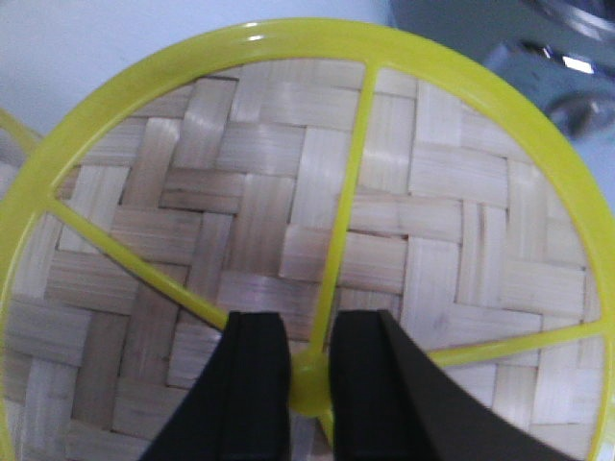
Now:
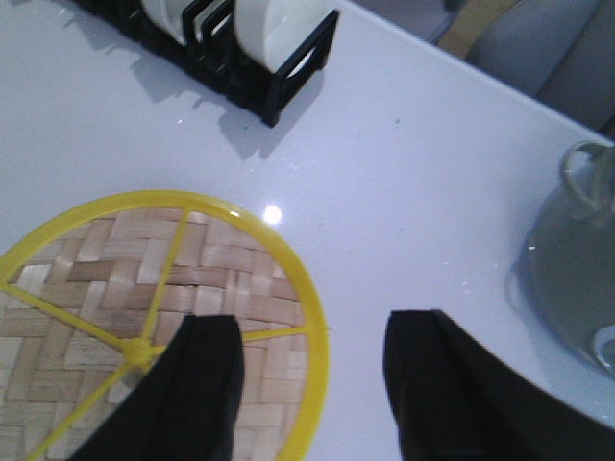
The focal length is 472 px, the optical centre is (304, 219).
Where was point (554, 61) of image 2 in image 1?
out of view
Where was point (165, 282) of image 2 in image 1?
moved
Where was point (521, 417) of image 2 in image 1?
on the gripper
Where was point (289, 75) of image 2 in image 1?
out of view
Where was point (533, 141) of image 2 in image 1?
out of view
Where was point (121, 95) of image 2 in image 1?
out of view
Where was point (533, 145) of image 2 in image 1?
out of view
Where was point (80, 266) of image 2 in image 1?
moved
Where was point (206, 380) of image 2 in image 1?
on the gripper
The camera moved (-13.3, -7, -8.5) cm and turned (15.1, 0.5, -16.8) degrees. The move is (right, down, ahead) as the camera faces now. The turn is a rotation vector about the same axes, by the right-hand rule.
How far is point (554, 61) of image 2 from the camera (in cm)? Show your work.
Same point in image 1: out of view, so can't triangulate
Estimated depth ≈ 66.7 cm
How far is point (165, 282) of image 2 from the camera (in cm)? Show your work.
Same point in image 1: it moved, so can't triangulate
Estimated depth ≈ 27.8 cm
